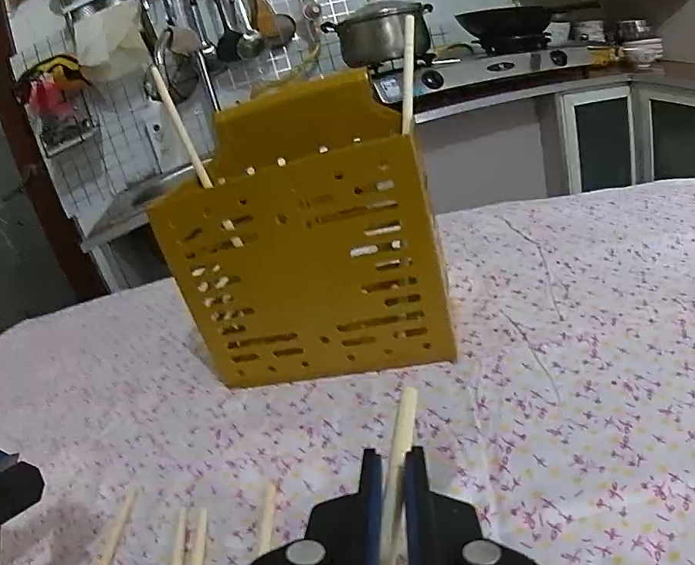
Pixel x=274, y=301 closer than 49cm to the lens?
Yes
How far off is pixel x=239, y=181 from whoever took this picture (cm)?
23.5cm
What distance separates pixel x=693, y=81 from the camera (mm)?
947mm
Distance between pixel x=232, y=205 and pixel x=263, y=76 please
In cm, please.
131.7cm
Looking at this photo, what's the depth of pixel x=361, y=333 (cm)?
26.6cm
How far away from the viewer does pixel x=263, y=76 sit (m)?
1.388m
